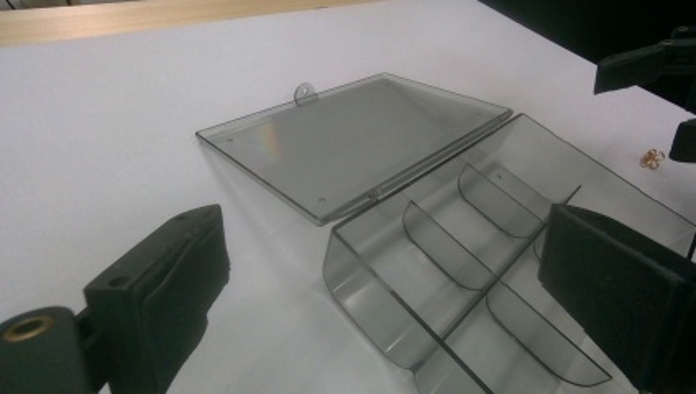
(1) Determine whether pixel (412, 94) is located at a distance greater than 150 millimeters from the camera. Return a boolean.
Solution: True
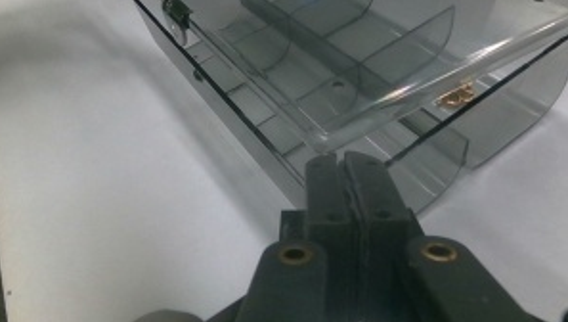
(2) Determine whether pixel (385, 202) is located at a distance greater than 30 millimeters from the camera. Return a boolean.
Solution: True
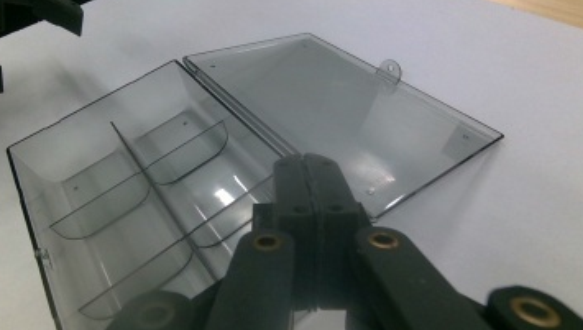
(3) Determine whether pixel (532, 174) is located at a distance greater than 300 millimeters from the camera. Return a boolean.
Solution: False
